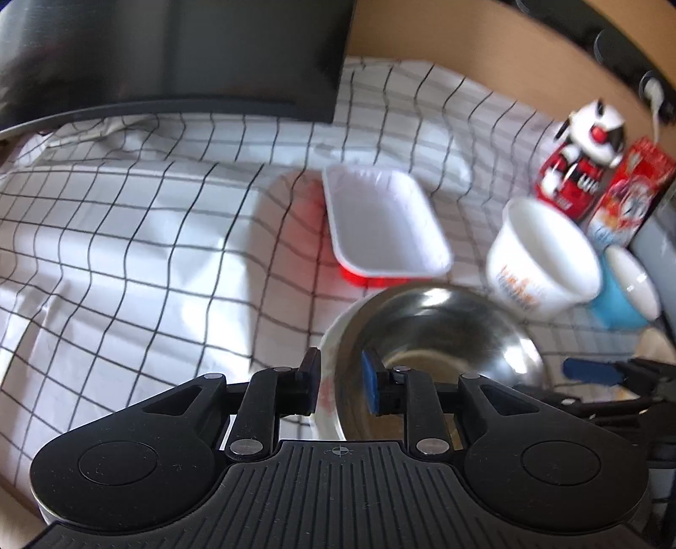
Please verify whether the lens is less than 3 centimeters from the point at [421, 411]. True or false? False
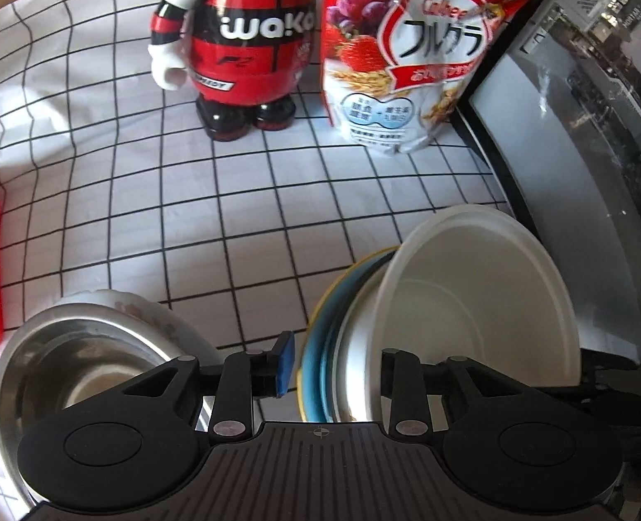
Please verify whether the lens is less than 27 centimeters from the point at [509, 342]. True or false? True
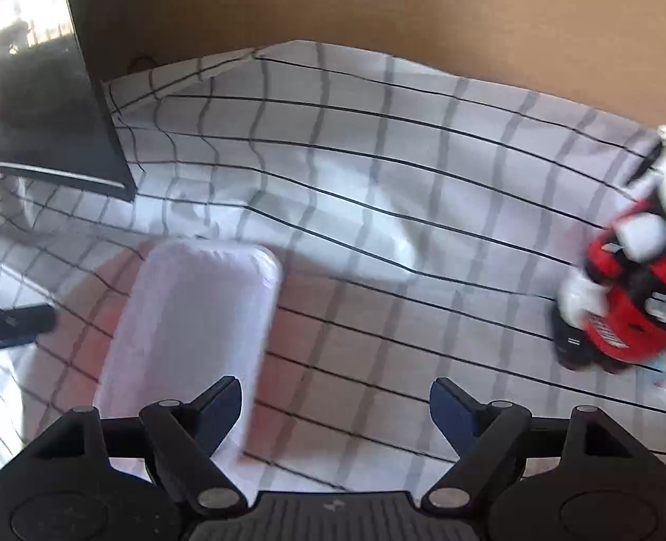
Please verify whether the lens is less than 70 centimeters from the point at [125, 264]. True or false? True
